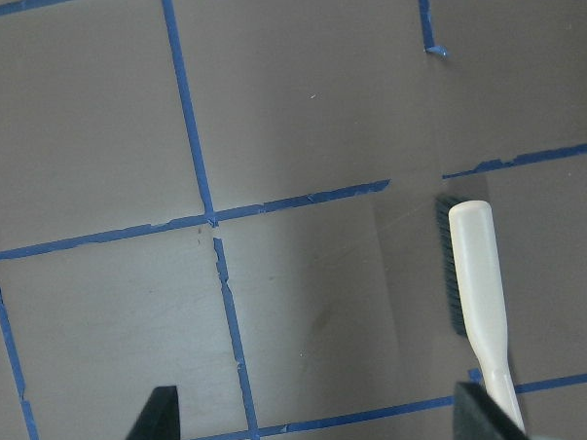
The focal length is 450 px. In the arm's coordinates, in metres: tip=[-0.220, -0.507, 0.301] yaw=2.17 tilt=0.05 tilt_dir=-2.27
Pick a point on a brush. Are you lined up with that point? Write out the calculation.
Brush: pixel (471, 252)
Where the gripper would land: (296, 269)
Error right in the image ~ 0.156 m
Error up in the image ~ 0.022 m
Image right, in the arm's axes = (cos(yaw), sin(yaw)) = (cos(2.17), sin(2.17)) = (-0.564, 0.826)
Image up, in the arm's axes = (-sin(yaw), cos(yaw)) = (-0.826, -0.564)
Move = error right * image right + error up * image up = 0.156 * (-0.564, 0.826) + 0.022 * (-0.826, -0.564) = (-0.106, 0.116) m
Target = tip + move = (-0.220, -0.507) + (-0.106, 0.116) = (-0.326, -0.391) m
Length of the move = sqrt((-0.106)**2 + 0.116**2) = 0.157 m
Lined up (within 0.02 m)? 0.157 >= 0.02, so no
